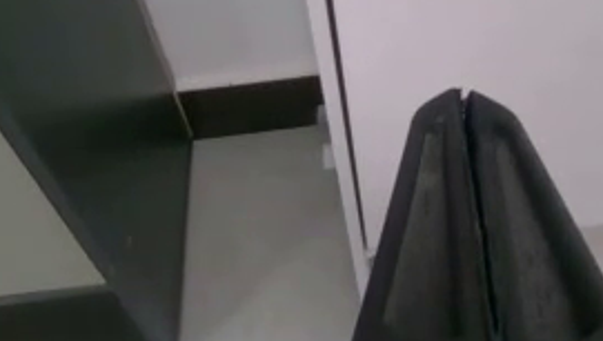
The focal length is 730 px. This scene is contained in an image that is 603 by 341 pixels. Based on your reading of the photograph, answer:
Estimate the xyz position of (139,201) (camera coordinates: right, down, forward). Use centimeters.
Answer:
(-9.2, 1.8, 43.7)

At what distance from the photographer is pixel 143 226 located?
0.440 meters

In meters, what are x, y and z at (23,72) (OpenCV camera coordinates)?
(-0.110, -0.040, 0.308)

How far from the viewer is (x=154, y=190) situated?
468mm

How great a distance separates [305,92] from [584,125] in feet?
0.890

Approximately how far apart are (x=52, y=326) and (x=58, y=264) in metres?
0.112

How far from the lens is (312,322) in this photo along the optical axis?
0.475m

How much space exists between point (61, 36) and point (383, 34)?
0.166 meters

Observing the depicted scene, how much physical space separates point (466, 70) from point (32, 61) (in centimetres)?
18.0

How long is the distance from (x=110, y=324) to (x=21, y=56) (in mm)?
209

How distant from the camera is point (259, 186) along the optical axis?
0.543m

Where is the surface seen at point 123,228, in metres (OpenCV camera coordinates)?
(-0.093, 0.031, 0.405)

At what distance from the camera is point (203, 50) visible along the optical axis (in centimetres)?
51.5

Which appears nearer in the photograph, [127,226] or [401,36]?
[401,36]

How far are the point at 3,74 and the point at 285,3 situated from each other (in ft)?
0.762

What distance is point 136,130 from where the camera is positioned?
0.446 metres

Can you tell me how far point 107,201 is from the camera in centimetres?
38.7

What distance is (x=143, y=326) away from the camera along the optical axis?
0.431m

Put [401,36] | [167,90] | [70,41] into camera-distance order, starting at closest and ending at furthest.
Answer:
[401,36] → [70,41] → [167,90]

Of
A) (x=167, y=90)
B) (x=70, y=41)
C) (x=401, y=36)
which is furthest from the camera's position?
(x=167, y=90)

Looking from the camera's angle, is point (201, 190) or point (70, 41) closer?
point (70, 41)

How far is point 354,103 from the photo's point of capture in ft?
0.951
